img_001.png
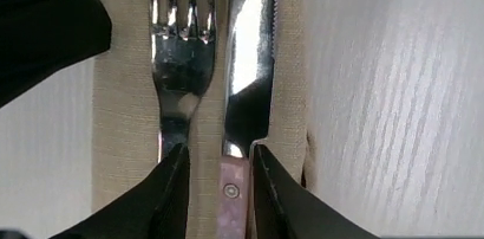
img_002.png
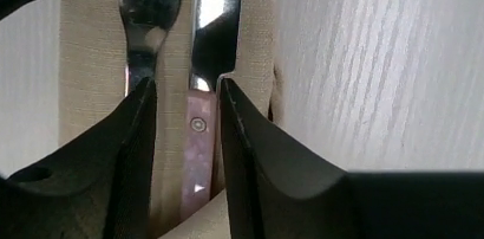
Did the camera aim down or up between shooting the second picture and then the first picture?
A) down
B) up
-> B
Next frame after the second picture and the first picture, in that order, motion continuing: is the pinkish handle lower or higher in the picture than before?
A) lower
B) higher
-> A
